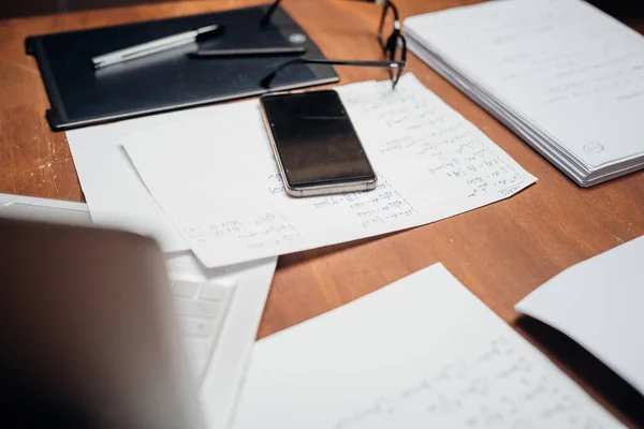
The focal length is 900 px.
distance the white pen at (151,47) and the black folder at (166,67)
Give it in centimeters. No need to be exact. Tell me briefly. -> Approximately 3 centimeters.
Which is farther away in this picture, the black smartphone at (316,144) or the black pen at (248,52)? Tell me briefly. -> The black pen is further away.
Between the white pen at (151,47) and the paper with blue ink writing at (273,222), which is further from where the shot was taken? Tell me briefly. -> The white pen is farther.
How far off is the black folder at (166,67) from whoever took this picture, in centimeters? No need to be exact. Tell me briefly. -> Estimated at 76 centimeters.
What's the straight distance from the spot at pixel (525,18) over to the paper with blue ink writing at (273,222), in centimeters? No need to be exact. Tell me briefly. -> Roughly 36 centimeters in a straight line.
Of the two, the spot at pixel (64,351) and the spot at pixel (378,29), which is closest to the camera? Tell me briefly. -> It looks like the spot at pixel (64,351) is nearer.
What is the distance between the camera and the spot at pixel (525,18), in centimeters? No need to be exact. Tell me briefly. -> Roughly 83 centimeters from the viewpoint.
